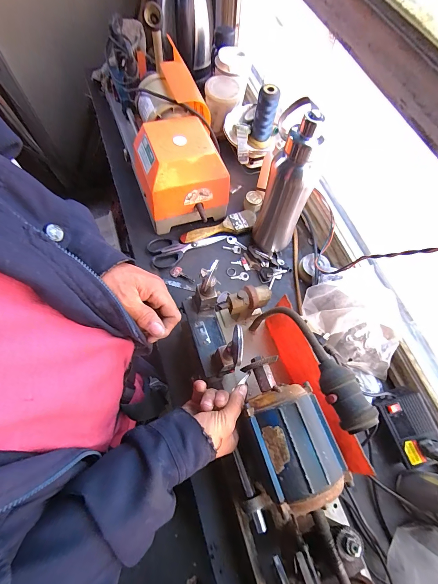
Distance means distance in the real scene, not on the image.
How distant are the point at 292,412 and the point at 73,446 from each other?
23.4cm

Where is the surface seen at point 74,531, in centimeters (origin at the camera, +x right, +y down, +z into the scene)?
(-12.6, 20.9, 24.8)

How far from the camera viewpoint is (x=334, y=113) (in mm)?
595

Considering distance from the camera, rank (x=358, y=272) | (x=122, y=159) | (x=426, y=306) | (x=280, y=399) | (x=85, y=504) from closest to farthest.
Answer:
(x=85, y=504), (x=280, y=399), (x=358, y=272), (x=426, y=306), (x=122, y=159)

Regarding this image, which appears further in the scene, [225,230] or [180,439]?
[225,230]

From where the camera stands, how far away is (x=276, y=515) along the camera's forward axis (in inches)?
15.49

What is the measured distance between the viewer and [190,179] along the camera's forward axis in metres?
0.505

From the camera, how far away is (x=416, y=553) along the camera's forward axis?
39.4cm

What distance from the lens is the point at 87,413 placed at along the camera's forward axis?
0.277m

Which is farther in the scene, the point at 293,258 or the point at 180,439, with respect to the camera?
the point at 293,258

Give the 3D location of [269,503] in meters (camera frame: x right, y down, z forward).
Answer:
(0.071, 0.296, 0.400)

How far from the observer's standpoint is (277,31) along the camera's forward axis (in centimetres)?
58.8

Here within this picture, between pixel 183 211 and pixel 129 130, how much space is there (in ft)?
0.791

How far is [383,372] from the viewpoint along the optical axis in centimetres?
50.3

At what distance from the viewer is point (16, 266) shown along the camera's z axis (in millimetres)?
198

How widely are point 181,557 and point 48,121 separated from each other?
1.654 m

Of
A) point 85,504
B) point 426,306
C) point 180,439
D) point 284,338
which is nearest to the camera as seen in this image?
point 85,504

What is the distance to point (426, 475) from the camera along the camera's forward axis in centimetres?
42.7

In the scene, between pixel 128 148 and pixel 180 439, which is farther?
pixel 128 148

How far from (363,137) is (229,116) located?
29.6 centimetres

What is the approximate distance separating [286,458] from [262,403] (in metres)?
0.064

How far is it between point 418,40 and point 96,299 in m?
0.470

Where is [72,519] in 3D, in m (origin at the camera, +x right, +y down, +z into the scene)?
(-0.130, 0.202, 0.253)
